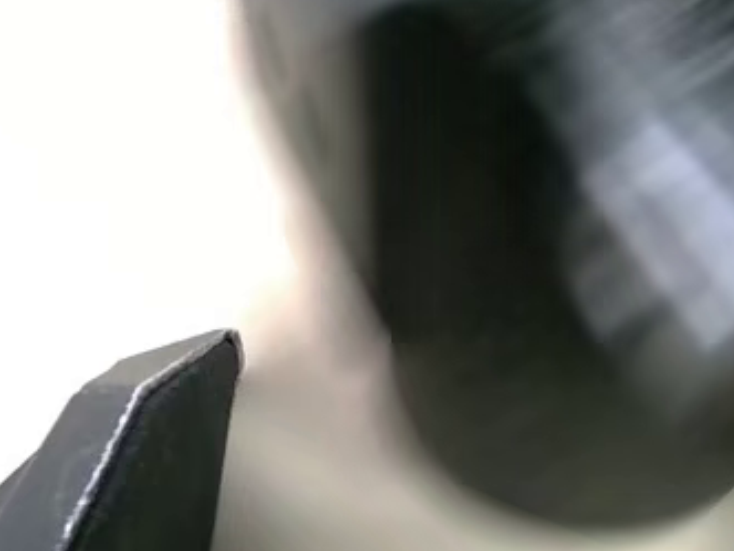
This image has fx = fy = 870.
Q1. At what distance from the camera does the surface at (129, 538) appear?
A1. Roughly 2.8 in

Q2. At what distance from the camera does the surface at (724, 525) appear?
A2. Roughly 3.6 in

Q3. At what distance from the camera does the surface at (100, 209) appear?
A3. Roughly 5.0 in

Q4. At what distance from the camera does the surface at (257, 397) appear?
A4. Roughly 4.2 in

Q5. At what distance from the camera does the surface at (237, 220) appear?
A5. Roughly 4.8 in

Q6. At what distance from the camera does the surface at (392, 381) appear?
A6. Roughly 4.1 in

